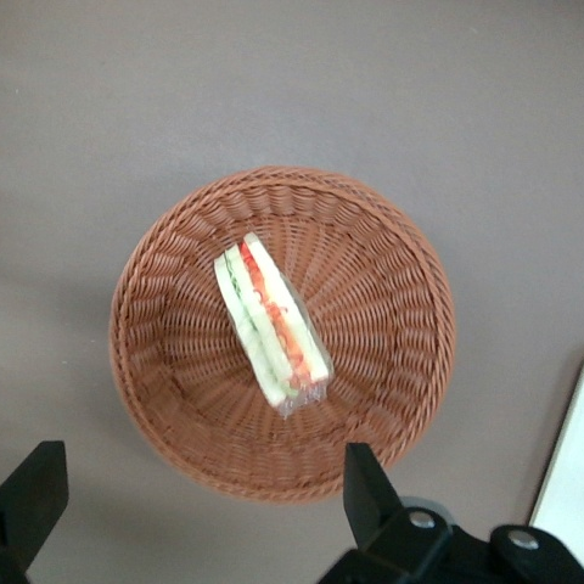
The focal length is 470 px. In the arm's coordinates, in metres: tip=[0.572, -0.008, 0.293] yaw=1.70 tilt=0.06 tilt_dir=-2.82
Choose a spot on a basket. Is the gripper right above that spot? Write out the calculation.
Basket: at (388, 365)
Where the gripper would land: (232, 323)
Gap right in the picture ≈ 0.146 m
Gap up in the picture ≈ -0.043 m
Picture right, in the arm's axes = (cos(yaw), sin(yaw)) = (cos(1.70), sin(1.70)) = (-0.129, 0.992)
Picture up, in the arm's axes = (-sin(yaw), cos(yaw)) = (-0.992, -0.129)
Move = gap right × picture right + gap up × picture up = 0.146 × (-0.129, 0.992) + (-0.043) × (-0.992, -0.129) = (0.024, 0.150) m
Target = tip + move = (0.572, -0.008) + (0.024, 0.150) = (0.596, 0.142) m
Distance to move = √(0.024² + 0.150²) = 0.152 m
Lined up (within 0.02 m)? 0.152 ≥ 0.02, so no
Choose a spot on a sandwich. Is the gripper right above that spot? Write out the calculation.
Sandwich: at (270, 323)
Where the gripper would land: (232, 323)
Gap right in the picture ≈ 0.031 m
Gap up in the picture ≈ 0.013 m
Picture right, in the arm's axes = (cos(yaw), sin(yaw)) = (cos(1.70), sin(1.70)) = (-0.129, 0.992)
Picture up, in the arm's axes = (-sin(yaw), cos(yaw)) = (-0.992, -0.129)
Move = gap right × picture right + gap up × picture up = 0.031 × (-0.129, 0.992) + 0.013 × (-0.992, -0.129) = (-0.017, 0.029) m
Target = tip + move = (0.572, -0.008) + (-0.017, 0.029) = (0.555, 0.021) m
Distance to move = √((-0.017)² + 0.029²) = 0.034 m
Lined up (within 0.02 m)? 0.034 ≥ 0.02, so no
